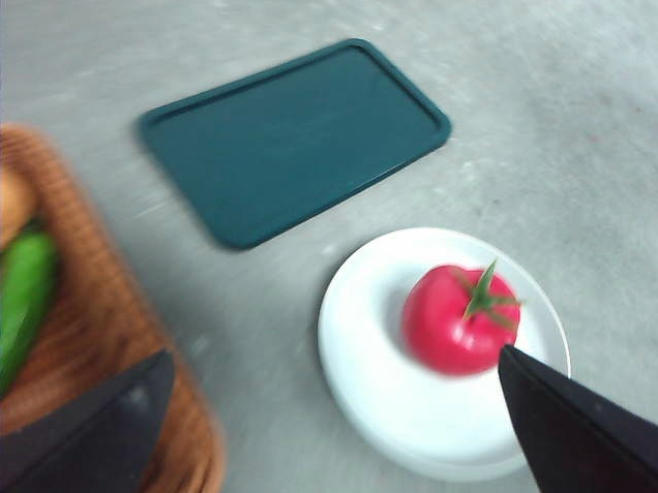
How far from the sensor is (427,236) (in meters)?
0.391

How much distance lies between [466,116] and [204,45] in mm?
281

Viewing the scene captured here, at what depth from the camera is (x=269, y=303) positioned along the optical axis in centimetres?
35.7

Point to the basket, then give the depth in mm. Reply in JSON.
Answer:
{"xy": [93, 350], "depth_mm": 313}

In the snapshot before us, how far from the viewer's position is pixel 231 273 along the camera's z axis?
1.197 ft

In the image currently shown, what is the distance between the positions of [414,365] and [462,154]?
22.7cm

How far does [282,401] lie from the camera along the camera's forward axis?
0.322 metres

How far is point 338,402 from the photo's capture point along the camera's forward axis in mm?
325

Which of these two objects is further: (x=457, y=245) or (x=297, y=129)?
(x=297, y=129)

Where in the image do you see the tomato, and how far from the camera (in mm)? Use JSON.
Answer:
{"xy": [459, 319], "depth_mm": 297}

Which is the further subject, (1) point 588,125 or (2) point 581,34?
(2) point 581,34

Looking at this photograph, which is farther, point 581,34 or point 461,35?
point 581,34

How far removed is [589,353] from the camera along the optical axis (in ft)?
1.225

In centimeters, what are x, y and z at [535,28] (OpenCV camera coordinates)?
(26.1, -27.7, 59.4)

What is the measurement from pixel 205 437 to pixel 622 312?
35.1cm

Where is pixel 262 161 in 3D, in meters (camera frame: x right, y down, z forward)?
(-0.060, -0.076, 0.421)

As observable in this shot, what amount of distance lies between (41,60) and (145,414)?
46.1cm

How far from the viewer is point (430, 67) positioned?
0.526 meters

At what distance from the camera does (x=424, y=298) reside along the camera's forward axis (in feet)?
1.013
